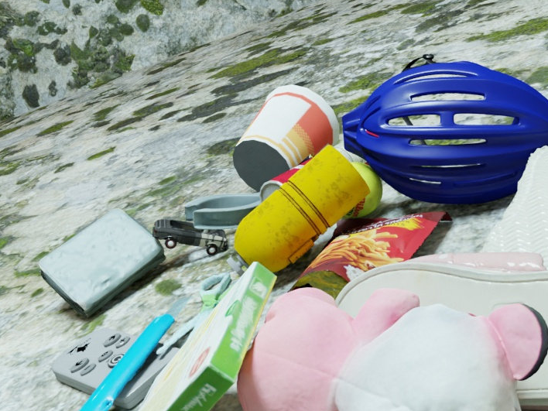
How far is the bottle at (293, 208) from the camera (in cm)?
76.2
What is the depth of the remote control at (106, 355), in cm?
70.5
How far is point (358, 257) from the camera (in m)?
0.676
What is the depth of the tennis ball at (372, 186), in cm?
83.2
